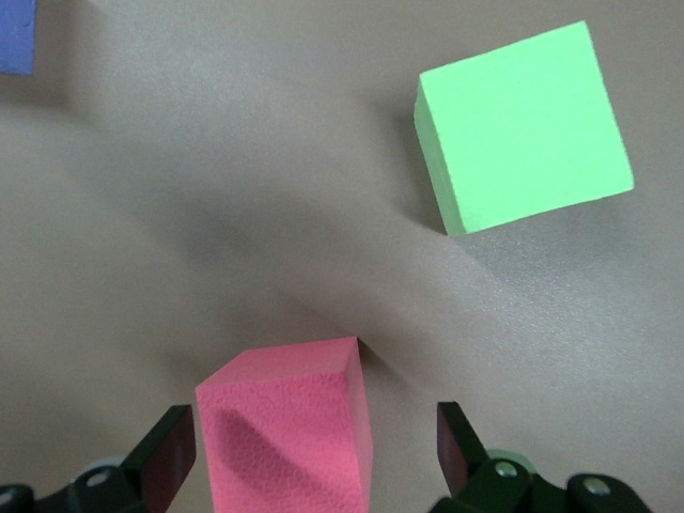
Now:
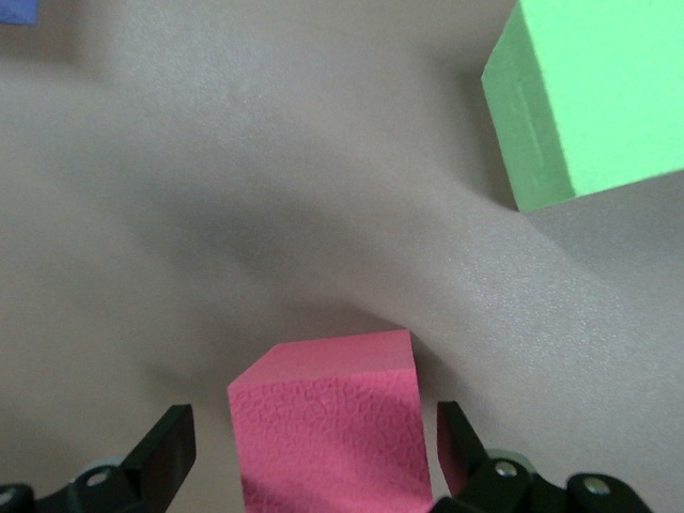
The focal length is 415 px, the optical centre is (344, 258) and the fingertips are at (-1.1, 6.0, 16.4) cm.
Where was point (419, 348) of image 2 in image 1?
[367, 350]
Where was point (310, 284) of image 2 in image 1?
[279, 293]
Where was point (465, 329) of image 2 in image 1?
[404, 334]
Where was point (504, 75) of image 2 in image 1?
[424, 126]
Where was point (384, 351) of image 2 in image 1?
[327, 356]
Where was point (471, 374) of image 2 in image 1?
[410, 373]
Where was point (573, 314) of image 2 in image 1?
[494, 322]
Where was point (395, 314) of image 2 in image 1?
[348, 320]
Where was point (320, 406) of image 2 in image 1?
[269, 402]
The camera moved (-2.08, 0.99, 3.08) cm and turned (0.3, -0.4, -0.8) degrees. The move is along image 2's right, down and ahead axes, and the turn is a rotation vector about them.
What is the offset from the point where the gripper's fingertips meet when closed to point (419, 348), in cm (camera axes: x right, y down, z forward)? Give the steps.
Match in image 1: (367, 350)
Lens distortion: small
Corrected for the turn = (367, 350) rotated by (-0.3, 0.4, 0.8) degrees = (369, 353)
Parallax in x = 369 - 419 = -50 px
Pixels from centre = 369 - 344 = 25 px
Depth = (focal length * move right - pixels from centre * move ahead) / parallax = (415 * (-2.08) - 25 * 3.08) / (-50) = (-863.2 - 77) / (-50) = -940.2 / (-50) = 18.8 cm
Right of the camera = (x - centre x) * depth / focal length = (419 - 344) * 18.8 / 415 = 3.4 cm
Down from the camera = (y - centre y) * depth / focal length = (348 - 258) * 18.8 / 415 = 4.1 cm
Offset = (right, down, depth) - fingertips = (3.4, 4.1, 18.8) - (-1.1, 6.0, 16.4) = (4.5, -1.9, 2.4) cm
Between the fingers? no
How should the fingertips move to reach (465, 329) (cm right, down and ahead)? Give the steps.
Match in image 1: (404, 334)
Lens distortion: small
Corrected for the turn = (404, 334) rotated by (-0.3, 0.4, 0.8) degrees = (406, 337)
Parallax in x = 406 - 465 = -59 px
Pixels from centre = 406 - 344 = 62 px
Depth = (focal length * move right - pixels from centre * move ahead) / parallax = (415 * (-2.08) - 62 * 3.08) / (-59) = (-863.2 - 190.96) / (-59) = -1054.16 / (-59) = 17.9 cm
Right of the camera = (x - centre x) * depth / focal length = (465 - 344) * 17.9 / 415 = 5.2 cm
Down from the camera = (y - centre y) * depth / focal length = (329 - 258) * 17.9 / 415 = 3.1 cm
Offset = (right, down, depth) - fingertips = (5.2, 3.1, 17.9) - (-1.1, 6.0, 16.4) = (6.3, -2.9, 1.5) cm
Between the fingers? no
